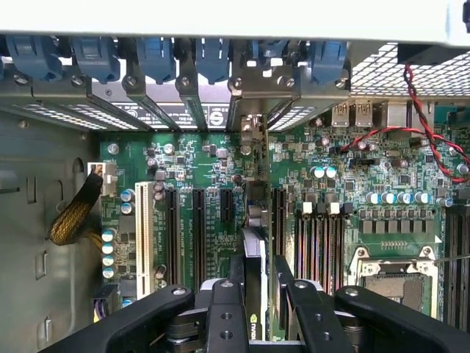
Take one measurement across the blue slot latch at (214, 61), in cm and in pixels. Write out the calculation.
Physical span: about 1.2 cm
Opposite edges: (196, 61), (229, 61)
Apparent span = 229 - 196 = 33 px
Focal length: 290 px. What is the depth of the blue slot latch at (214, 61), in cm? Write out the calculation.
Depth = focal length * physical span / apparent span = 290 * 1.2 / 33 = 10.5 cm
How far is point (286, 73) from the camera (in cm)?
11.4
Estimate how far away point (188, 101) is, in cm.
12.5
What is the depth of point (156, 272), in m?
0.215
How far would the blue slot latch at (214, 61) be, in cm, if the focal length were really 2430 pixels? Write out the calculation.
Depth = focal length * physical span / apparent span = 2430 * 1.2 / 33 = 88.4 cm
